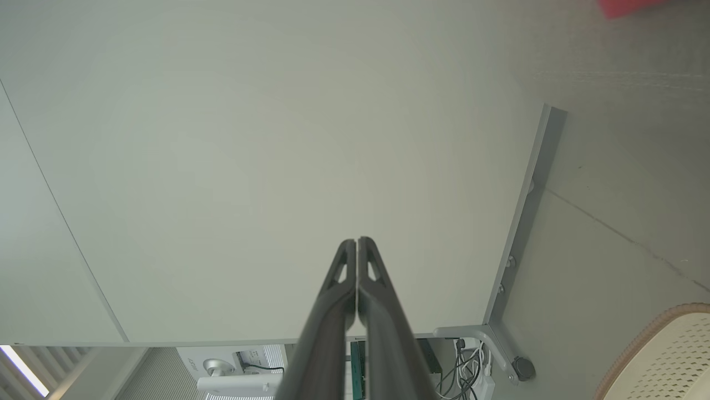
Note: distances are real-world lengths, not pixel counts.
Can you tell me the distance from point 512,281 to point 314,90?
0.769 m

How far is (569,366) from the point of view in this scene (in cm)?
59.7

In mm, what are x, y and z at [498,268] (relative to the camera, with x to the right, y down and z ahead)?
(411, 191, 768)

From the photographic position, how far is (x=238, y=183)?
0.620m

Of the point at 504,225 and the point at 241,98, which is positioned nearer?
the point at 241,98

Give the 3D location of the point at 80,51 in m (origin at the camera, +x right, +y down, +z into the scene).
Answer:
(-0.523, -0.286, 0.498)

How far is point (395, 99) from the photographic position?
57.1 centimetres

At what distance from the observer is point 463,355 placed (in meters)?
1.101

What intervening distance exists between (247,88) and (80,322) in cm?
82.2

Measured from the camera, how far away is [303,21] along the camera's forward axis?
1.661 ft

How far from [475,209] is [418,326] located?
0.404m

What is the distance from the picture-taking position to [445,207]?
680mm

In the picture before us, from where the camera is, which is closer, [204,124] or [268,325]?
[204,124]

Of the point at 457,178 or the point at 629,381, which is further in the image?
the point at 457,178

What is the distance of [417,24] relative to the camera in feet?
1.700

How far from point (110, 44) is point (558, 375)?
3.906ft

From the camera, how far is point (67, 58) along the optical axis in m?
0.499

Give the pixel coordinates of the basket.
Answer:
[665, 355]
